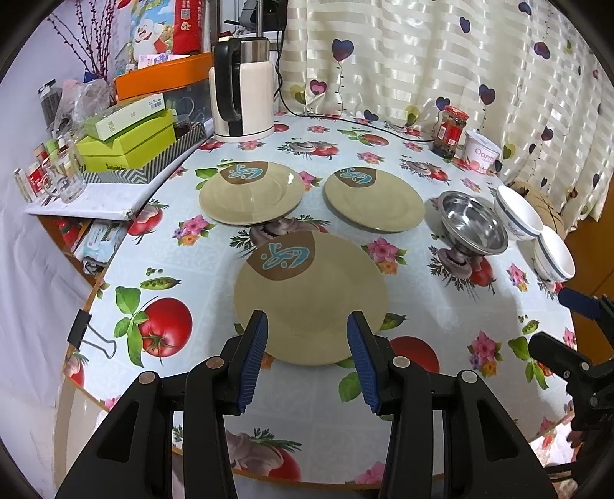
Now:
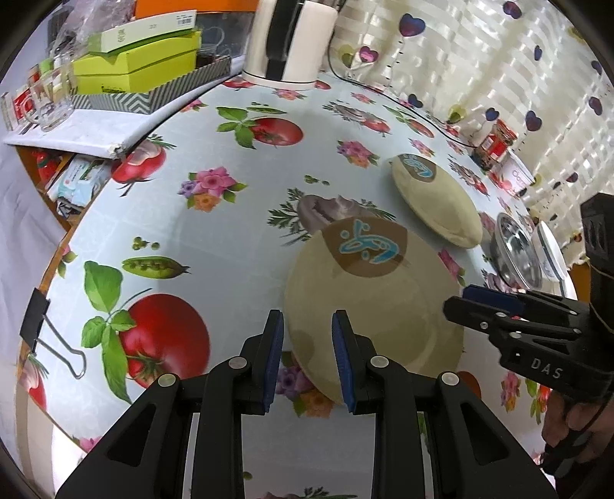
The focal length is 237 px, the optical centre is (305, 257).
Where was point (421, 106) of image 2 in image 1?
[377, 118]
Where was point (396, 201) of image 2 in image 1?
[333, 210]
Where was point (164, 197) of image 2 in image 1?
[163, 241]
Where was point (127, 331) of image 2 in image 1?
[143, 322]
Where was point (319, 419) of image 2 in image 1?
[262, 370]
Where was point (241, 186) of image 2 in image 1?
[212, 226]
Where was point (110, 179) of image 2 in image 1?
[126, 235]
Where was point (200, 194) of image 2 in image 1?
[186, 235]
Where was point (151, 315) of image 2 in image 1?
[158, 311]
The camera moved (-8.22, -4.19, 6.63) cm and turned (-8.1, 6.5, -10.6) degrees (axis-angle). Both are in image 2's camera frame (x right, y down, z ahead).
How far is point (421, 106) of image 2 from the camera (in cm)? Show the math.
Match in image 1: (377, 118)
Lens distortion: too large to triangulate
Depth ≈ 47.3 cm
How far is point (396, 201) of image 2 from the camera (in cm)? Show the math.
Match in image 1: (333, 210)
Lens distortion: too large to triangulate
Depth ≈ 24.2 cm
